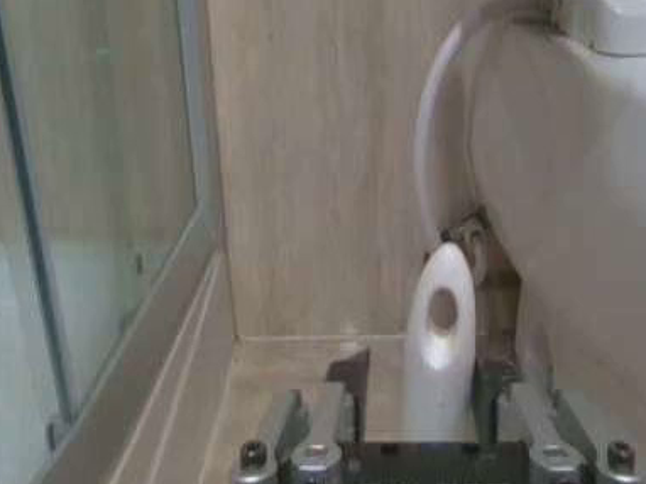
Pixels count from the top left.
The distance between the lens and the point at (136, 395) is 58 centimeters.
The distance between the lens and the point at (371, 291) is 81 centimeters.
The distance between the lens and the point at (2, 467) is 40 centimeters.
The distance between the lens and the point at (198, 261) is 74 centimeters.
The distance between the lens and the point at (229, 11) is 68 centimeters.
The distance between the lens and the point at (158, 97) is 67 centimeters.
